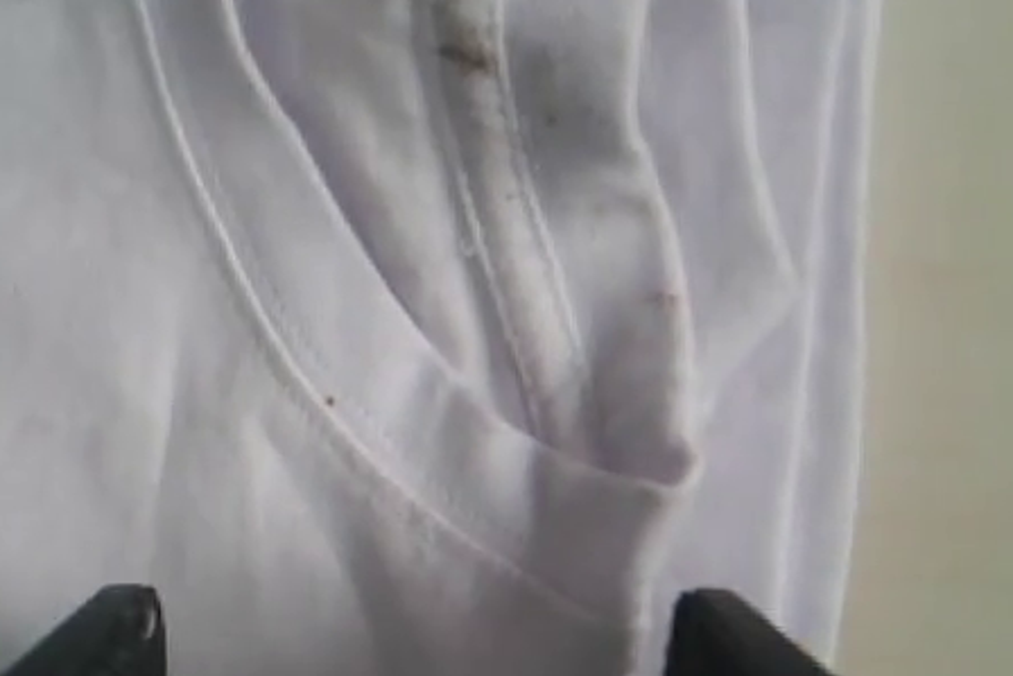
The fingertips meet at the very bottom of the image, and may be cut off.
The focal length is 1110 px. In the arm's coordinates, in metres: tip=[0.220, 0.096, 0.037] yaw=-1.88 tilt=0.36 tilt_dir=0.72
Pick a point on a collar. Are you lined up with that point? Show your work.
Collar: pixel (376, 457)
Spot straight below the gripper: (490, 541)
Error right in the image ≈ -0.017 m
Error up in the image ≈ 0.010 m
Image right, in the arm's axes = (cos(yaw), sin(yaw)) = (cos(-1.88), sin(-1.88)) = (-0.304, -0.953)
Image up, in the arm's axes = (-sin(yaw), cos(yaw)) = (0.953, -0.304)
Move = error right × image right + error up × image up = -0.017 × (-0.304, -0.953) + 0.010 × (0.953, -0.304) = (0.015, 0.013) m
New position = tip + move = (0.220, 0.096) + (0.015, 0.013) = (0.235, 0.109) m
Distance to move = √(0.015² + 0.013²) = 0.01985 m
Lined up (within 0.02 m)? 0.01985 < 0.02, so yes
